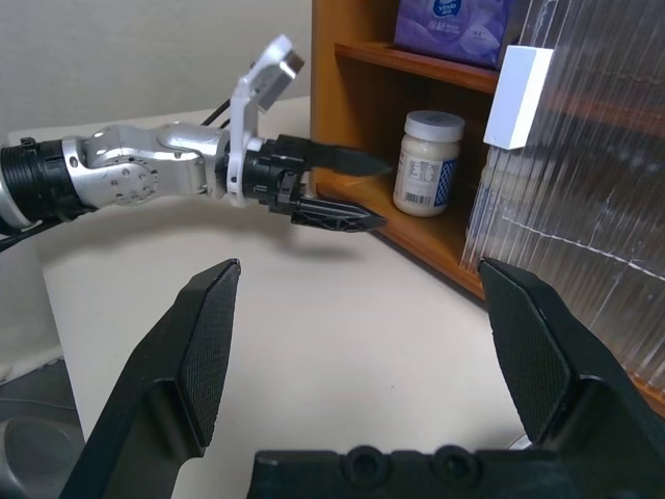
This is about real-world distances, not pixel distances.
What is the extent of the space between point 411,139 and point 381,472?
13.32 inches

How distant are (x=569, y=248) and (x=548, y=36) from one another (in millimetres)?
134

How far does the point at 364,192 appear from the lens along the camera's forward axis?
1.436 ft

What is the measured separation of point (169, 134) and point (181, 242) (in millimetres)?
125

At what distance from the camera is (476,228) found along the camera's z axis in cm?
33.4

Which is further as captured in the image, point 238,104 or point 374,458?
point 238,104

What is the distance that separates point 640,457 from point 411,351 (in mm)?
253

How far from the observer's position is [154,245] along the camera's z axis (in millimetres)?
397

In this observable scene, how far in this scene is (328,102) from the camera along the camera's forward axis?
39.6 cm

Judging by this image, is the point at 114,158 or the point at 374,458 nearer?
the point at 374,458

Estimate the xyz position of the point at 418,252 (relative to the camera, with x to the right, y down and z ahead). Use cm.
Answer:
(8.6, 0.3, 38.7)

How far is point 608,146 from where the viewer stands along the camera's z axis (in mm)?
235

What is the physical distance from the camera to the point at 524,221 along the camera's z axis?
29.4 cm

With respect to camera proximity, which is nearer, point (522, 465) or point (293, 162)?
point (522, 465)

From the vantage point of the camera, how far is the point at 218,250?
39.9cm

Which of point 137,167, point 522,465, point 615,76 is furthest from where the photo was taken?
point 137,167

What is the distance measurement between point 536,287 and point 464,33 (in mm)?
268

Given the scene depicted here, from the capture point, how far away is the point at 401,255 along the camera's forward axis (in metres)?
0.41

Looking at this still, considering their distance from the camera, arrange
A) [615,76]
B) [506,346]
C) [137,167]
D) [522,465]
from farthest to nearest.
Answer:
1. [137,167]
2. [615,76]
3. [506,346]
4. [522,465]

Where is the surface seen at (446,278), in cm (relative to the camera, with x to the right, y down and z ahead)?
(11.0, 2.7, 37.8)

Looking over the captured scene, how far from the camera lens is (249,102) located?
0.970ft

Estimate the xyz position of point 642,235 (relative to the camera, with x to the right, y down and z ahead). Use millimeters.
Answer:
(184, -8, 236)

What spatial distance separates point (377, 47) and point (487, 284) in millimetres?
322
